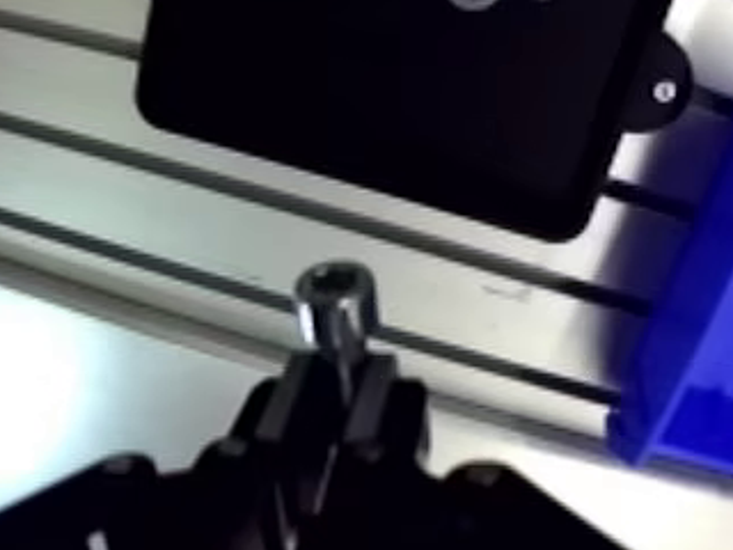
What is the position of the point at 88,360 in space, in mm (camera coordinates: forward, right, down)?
(436, -145, 43)

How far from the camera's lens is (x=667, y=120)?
337 mm

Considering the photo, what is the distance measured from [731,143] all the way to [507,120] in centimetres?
9.4

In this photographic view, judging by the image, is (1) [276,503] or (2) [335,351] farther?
(2) [335,351]

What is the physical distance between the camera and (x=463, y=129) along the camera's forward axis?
1.177ft

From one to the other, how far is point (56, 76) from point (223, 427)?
0.626 ft

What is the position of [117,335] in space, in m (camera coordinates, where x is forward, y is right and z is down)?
(0.426, -0.125, 0.029)

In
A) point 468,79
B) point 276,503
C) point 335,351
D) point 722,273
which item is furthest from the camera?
point 468,79

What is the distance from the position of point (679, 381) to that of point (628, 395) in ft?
0.207

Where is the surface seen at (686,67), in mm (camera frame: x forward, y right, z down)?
(327, 125, -84)

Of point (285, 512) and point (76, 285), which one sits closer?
point (285, 512)

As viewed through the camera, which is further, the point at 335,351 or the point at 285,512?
the point at 335,351

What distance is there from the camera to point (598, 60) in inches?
13.24

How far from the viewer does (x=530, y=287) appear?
0.389 metres

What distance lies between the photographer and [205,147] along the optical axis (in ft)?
1.273

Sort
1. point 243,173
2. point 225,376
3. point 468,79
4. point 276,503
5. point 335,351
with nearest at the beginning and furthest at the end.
1. point 276,503
2. point 335,351
3. point 468,79
4. point 243,173
5. point 225,376

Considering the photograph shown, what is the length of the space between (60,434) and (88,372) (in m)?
0.050

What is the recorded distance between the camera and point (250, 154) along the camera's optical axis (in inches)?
14.39

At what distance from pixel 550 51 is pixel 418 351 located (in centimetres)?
15.5

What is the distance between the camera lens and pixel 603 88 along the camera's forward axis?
341 millimetres

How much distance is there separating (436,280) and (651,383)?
0.350 ft

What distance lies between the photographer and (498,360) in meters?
0.416

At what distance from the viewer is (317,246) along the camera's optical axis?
15.71 inches
